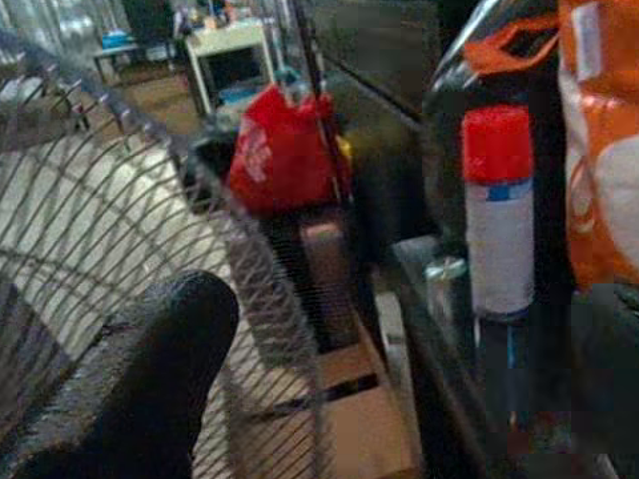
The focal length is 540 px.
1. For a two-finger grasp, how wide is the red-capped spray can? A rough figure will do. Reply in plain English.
Around 6 cm across.
